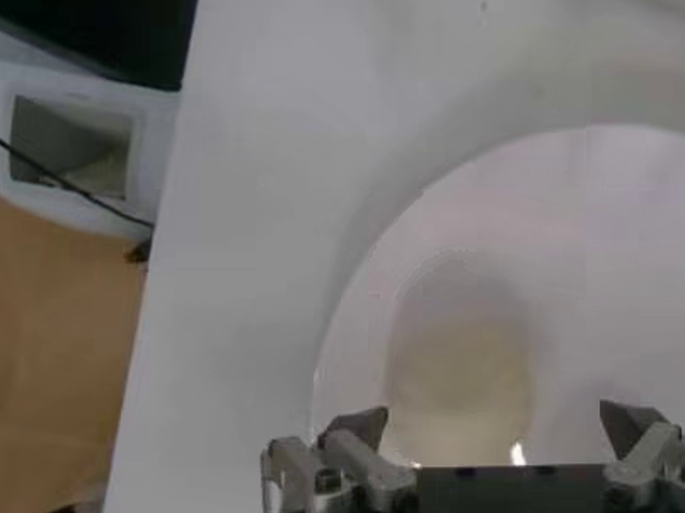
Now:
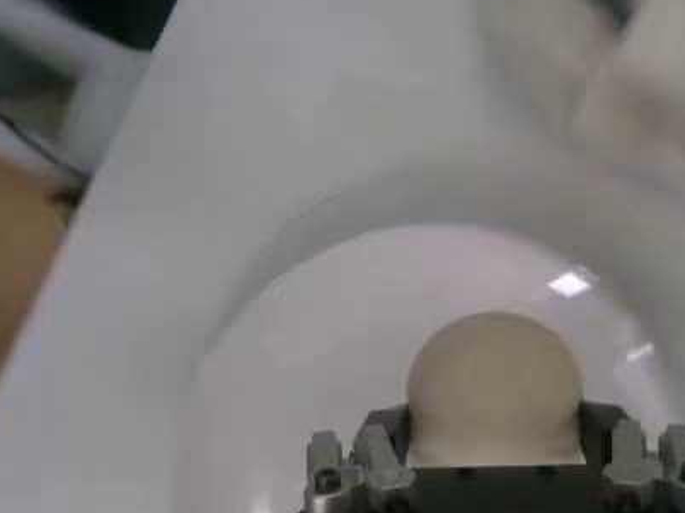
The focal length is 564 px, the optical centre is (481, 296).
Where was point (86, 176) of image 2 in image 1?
[153, 221]
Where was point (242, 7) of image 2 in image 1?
out of view
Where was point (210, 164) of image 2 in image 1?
[275, 137]
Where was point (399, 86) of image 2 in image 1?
out of view
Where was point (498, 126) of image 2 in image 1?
[574, 16]
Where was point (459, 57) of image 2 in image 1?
out of view
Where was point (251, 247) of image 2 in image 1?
[338, 216]
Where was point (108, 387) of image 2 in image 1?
[228, 398]
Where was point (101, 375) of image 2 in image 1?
[218, 387]
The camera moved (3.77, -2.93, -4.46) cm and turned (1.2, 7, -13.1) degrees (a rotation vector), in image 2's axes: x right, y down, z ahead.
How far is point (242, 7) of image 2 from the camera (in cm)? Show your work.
Match in image 1: out of view, so can't triangulate
Depth by eye ~ 35.1 cm
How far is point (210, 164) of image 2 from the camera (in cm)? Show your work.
Match in image 1: (275, 137)
Lens distortion: small
With the camera's turn undone = (275, 137) rotated by (-1.2, -7, 13.1) degrees = (238, 90)
Parallax in y = 90 - 164 = -74 px
Pixels from centre = 90 - 296 = -206 px
Depth = (focal length * move down - pixels from centre * move ahead) / parallax = (564 * (-2.93) - (-206) * (-4.46)) / (-74) = (-1652.52 - 918.76) / (-74) = -2571.28 / (-74) = 34.7 cm
